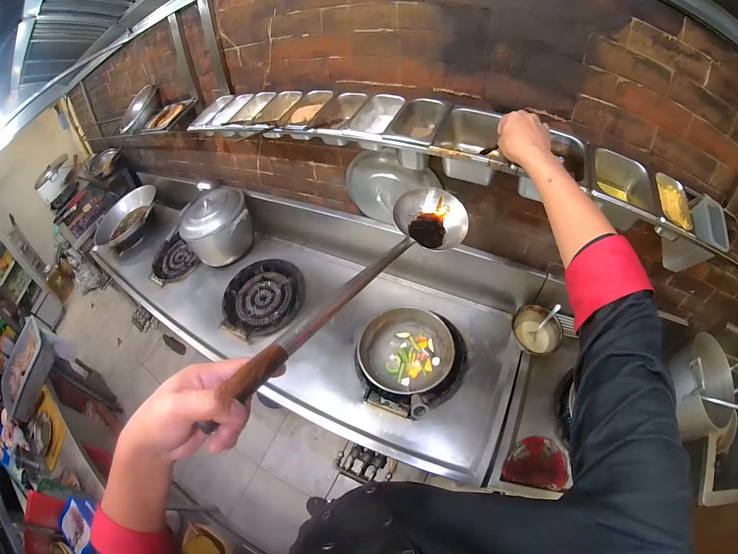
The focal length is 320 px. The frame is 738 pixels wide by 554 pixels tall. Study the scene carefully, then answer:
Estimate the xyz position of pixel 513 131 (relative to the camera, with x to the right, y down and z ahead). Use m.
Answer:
(0.219, -0.227, 0.413)

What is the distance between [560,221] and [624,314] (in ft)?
0.477

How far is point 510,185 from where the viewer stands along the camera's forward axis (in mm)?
772

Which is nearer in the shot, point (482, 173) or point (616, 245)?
point (616, 245)

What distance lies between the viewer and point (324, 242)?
1281 millimetres

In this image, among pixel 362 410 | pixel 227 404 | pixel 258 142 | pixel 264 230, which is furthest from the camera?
pixel 264 230

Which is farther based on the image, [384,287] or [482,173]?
[384,287]

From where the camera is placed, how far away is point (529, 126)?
1.310 ft

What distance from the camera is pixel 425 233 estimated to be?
21.73 inches

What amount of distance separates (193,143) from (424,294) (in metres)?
1.300

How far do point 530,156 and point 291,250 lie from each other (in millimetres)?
1064

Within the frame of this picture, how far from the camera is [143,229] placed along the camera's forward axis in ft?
4.876

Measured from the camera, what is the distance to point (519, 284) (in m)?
0.978

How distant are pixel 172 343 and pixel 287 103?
1227mm

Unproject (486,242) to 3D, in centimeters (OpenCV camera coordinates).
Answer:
(35.5, -10.5, 90.5)

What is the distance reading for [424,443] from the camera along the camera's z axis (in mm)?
769

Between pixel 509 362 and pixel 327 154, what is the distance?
0.889m

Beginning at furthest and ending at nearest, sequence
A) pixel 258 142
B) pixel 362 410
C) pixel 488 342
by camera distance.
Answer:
pixel 258 142
pixel 488 342
pixel 362 410

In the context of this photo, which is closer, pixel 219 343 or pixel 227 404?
pixel 227 404

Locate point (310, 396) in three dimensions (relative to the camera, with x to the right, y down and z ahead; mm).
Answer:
(-182, 357, 890)

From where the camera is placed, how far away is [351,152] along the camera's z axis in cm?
95.0

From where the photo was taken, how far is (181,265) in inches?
51.97

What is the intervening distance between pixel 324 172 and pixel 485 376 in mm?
855
